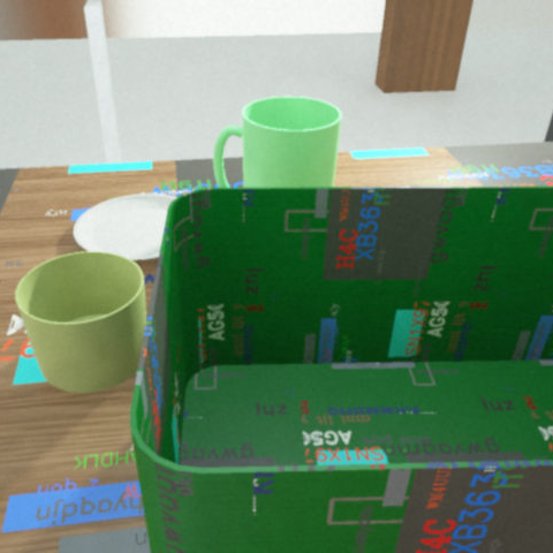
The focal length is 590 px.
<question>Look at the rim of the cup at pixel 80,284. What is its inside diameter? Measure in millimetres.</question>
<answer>86</answer>
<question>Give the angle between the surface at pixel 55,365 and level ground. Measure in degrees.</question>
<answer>86</answer>
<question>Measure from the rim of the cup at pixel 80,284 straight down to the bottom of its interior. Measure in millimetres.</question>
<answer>59</answer>
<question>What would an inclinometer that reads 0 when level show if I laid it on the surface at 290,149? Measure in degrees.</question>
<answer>89</answer>
